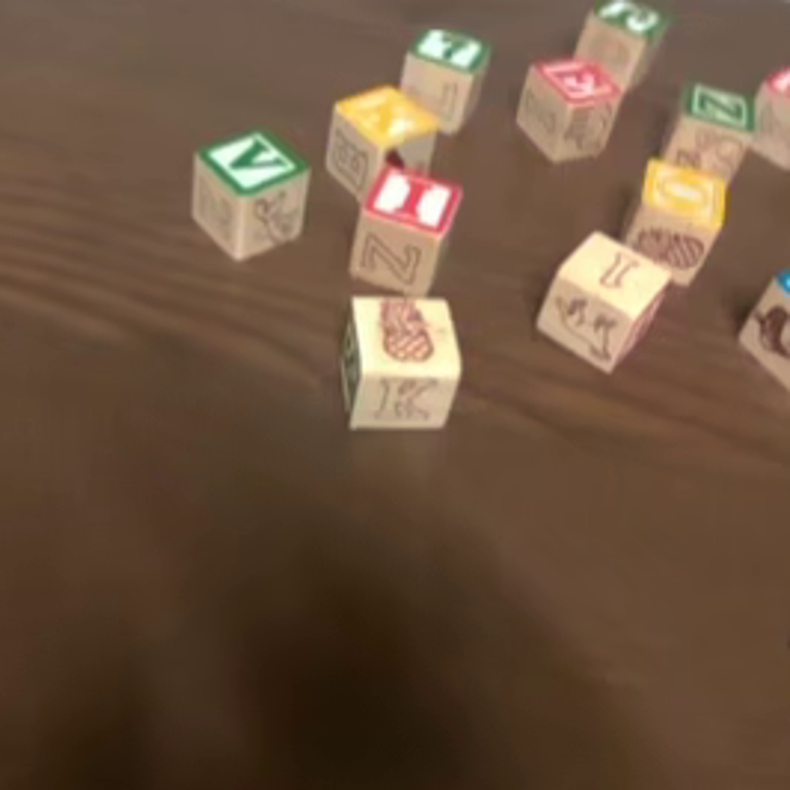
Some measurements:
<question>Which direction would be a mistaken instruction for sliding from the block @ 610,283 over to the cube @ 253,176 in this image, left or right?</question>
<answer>right</answer>
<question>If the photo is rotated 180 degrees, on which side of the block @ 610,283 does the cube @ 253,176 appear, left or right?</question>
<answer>right</answer>
